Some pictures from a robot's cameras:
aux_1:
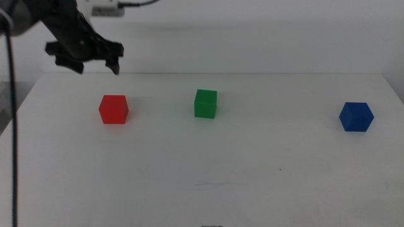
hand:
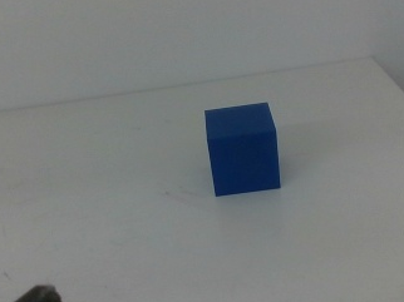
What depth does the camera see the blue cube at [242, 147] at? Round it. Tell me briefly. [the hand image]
Depth: 16 inches.

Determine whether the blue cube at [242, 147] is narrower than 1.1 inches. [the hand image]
no

